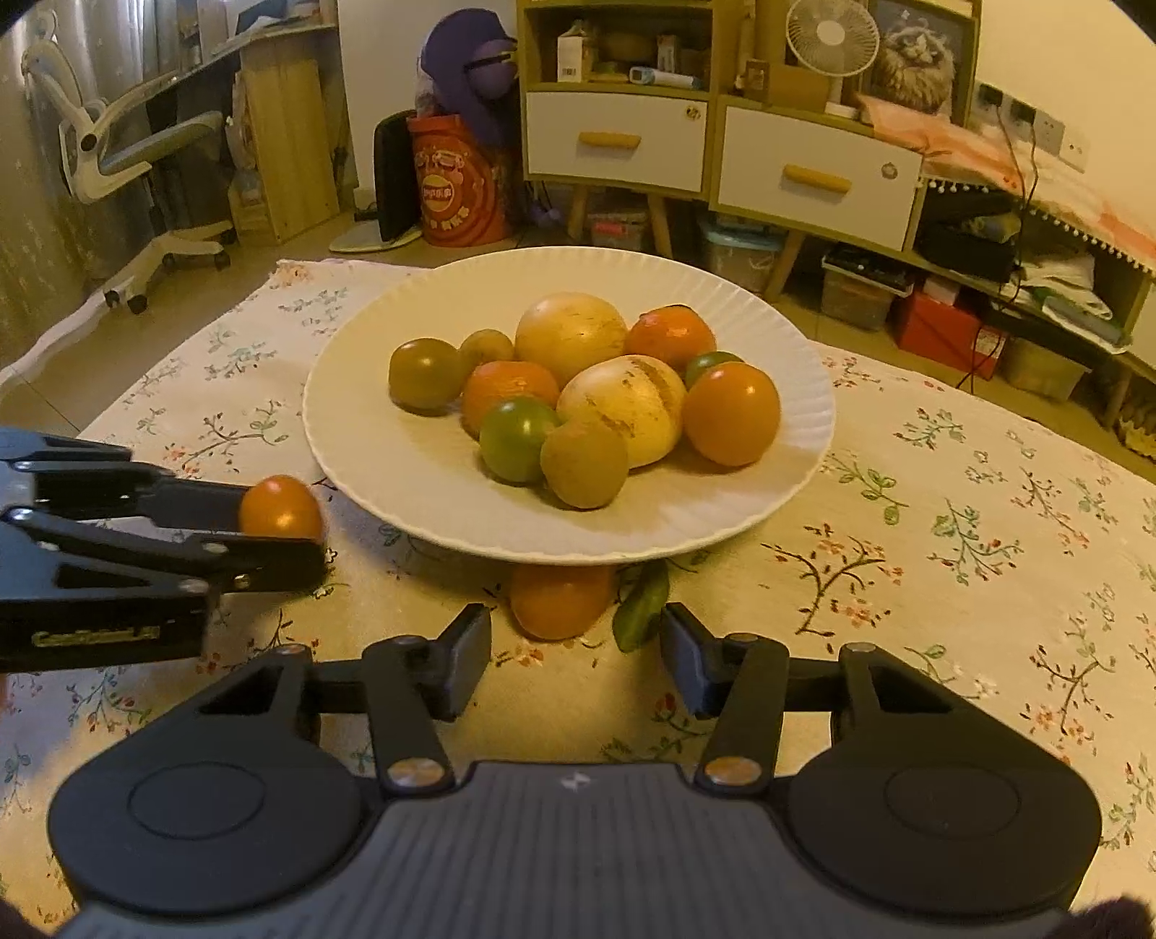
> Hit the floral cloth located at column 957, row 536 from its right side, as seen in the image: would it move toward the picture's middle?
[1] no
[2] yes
[2] yes
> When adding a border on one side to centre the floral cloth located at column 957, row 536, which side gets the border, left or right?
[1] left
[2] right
[2] right
